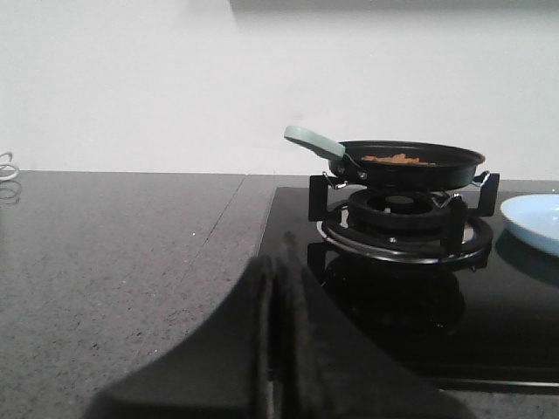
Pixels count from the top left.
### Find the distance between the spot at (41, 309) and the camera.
~33.4 centimetres

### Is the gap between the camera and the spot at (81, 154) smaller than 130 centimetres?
yes

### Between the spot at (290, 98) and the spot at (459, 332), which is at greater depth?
the spot at (290, 98)

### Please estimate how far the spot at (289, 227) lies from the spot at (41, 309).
~25.9 centimetres

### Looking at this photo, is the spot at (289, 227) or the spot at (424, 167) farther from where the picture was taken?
the spot at (289, 227)

